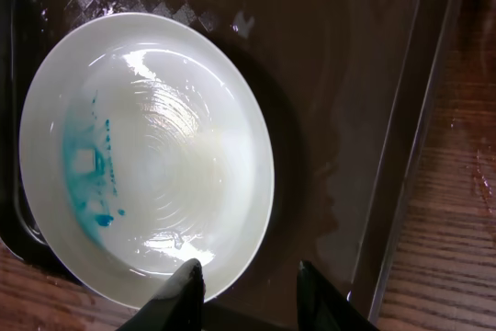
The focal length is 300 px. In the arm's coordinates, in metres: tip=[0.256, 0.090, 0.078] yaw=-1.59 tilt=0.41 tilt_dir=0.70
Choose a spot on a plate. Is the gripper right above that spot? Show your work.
Plate: at (147, 156)
Where the gripper would land: (290, 205)
Gap right in the picture ~ -0.097 m
Gap up in the picture ~ 0.026 m
Picture right, in the arm's axes = (cos(yaw), sin(yaw)) = (cos(-1.59), sin(-1.59)) = (-0.019, -1.000)
Picture up, in the arm's axes = (-sin(yaw), cos(yaw)) = (1.000, -0.019)
Move = gap right * picture right + gap up * picture up = -0.097 * (-0.019, -1.000) + 0.026 * (1.000, -0.019) = (0.028, 0.097) m
Goal = tip + move = (0.256, 0.090) + (0.028, 0.097) = (0.284, 0.187) m
Length of the move = sqrt(0.028**2 + 0.097**2) = 0.101 m
Lined up (within 0.02 m)? 0.101 >= 0.02, so no
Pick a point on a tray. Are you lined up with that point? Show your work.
Tray: at (337, 59)
Where the gripper would land: (290, 205)
Gap right in the picture ~ 0.023 m
Gap up in the picture ~ 0.082 m
Picture right, in the arm's axes = (cos(yaw), sin(yaw)) = (cos(-1.59), sin(-1.59)) = (-0.019, -1.000)
Picture up, in the arm's axes = (-sin(yaw), cos(yaw)) = (1.000, -0.019)
Move = gap right * picture right + gap up * picture up = 0.023 * (-0.019, -1.000) + 0.082 * (1.000, -0.019) = (0.082, -0.025) m
Goal = tip + move = (0.256, 0.090) + (0.082, -0.025) = (0.338, 0.065) m
Length of the move = sqrt(0.082**2 + (-0.025)**2) = 0.086 m
Lined up (within 0.02 m)? 0.086 >= 0.02, so no
